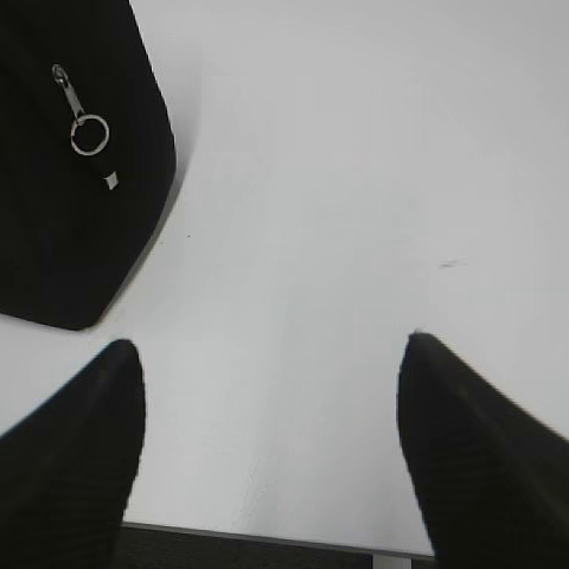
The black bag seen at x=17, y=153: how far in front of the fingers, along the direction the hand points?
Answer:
Roughly 21.2 cm.
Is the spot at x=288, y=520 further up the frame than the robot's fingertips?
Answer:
No.
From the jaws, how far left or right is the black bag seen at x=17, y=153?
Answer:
Best guess: 13.3 cm to the left.
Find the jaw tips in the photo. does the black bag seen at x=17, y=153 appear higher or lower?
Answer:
In the photo, the black bag seen at x=17, y=153 appears higher than the jaw tips.
